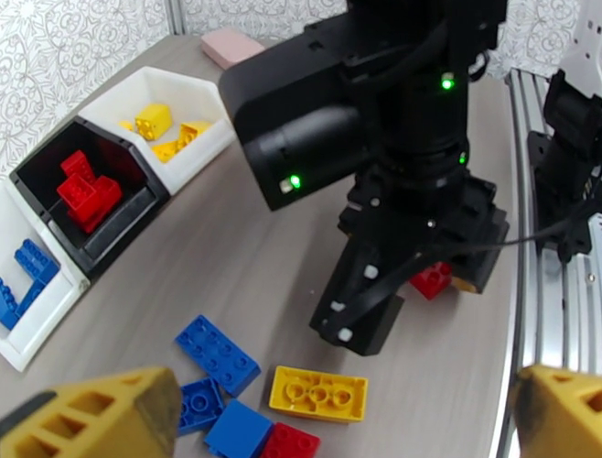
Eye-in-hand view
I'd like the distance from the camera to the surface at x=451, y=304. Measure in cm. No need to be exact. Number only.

30

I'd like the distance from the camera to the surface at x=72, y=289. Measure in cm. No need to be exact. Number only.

29

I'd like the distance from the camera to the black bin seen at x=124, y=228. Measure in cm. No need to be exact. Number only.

33

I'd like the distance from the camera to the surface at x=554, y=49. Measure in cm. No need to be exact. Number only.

50

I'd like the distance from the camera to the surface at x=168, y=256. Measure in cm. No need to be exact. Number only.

35

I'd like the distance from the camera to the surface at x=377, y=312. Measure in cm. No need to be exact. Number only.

21

